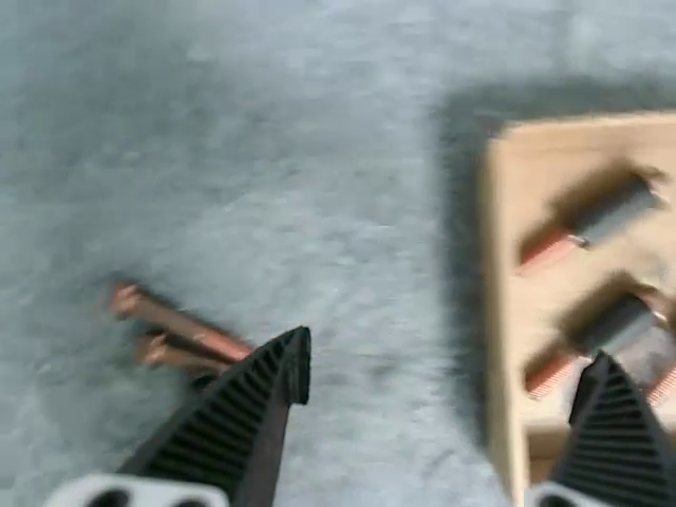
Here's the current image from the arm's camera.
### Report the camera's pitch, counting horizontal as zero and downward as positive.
84 degrees

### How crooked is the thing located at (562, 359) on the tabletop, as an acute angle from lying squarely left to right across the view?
47 degrees

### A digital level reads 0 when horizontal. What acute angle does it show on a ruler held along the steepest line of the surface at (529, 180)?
1 degree

